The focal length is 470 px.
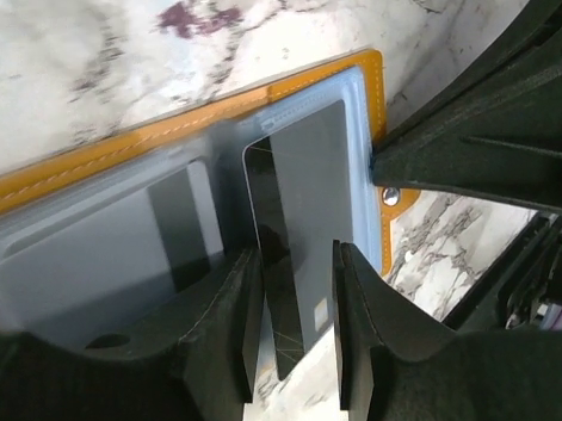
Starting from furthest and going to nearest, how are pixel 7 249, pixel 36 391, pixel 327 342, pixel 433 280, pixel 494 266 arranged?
pixel 494 266 > pixel 433 280 > pixel 327 342 > pixel 7 249 > pixel 36 391

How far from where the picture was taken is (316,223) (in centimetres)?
16.3

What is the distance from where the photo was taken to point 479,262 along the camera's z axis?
1.036 feet

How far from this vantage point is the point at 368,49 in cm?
17.3

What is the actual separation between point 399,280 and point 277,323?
10.2 centimetres

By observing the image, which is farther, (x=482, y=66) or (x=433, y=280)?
(x=433, y=280)

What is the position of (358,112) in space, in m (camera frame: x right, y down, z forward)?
(0.028, -0.036, 0.168)

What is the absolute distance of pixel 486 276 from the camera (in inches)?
13.09

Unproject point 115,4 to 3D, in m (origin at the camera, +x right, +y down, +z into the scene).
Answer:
(-0.038, -0.048, 0.109)

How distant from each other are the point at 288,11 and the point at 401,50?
66 mm

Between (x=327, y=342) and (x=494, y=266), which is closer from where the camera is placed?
(x=327, y=342)

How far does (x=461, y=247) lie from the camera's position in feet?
0.942

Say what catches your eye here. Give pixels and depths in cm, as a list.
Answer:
- dark grey credit card (306,215): 15.8 cm

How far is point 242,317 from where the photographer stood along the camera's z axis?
107 millimetres

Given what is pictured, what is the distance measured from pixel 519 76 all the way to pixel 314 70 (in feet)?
0.224

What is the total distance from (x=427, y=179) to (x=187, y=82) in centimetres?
9.8

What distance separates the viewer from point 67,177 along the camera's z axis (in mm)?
112

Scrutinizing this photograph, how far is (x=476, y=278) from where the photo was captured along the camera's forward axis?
0.319 meters
